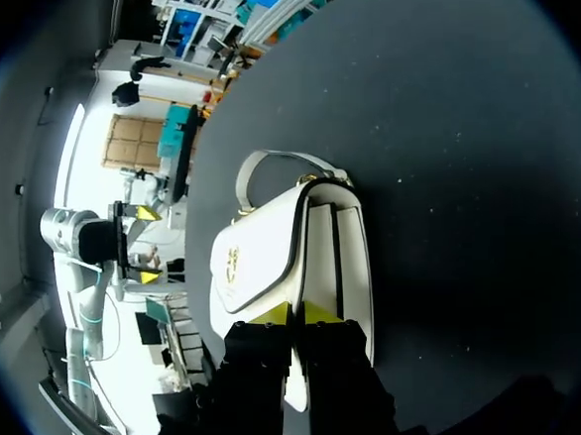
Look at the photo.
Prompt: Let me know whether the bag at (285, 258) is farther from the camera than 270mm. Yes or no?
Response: no

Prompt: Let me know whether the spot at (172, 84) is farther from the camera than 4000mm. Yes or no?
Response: no

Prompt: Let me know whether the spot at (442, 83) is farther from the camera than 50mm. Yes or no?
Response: yes

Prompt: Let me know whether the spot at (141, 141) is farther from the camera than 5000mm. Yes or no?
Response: no

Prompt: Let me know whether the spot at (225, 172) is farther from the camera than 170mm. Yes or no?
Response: yes

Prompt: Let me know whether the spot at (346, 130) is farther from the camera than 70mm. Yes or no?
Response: yes

